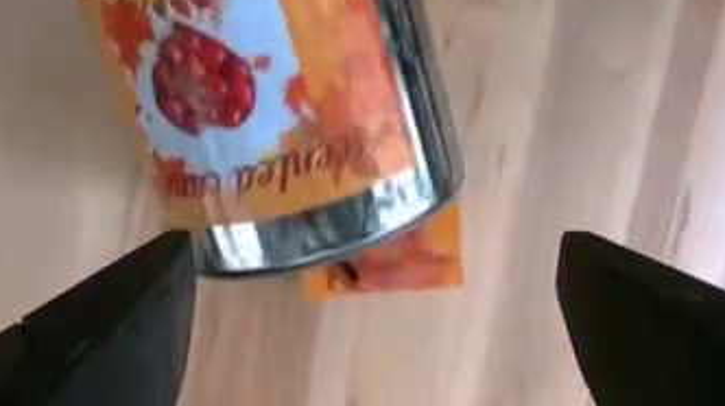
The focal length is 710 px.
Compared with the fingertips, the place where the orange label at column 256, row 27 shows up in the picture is higher.
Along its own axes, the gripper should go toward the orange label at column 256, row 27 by 2.3 cm left and 2.8 cm up.
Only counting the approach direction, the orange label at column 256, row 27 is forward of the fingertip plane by 3.5 cm.
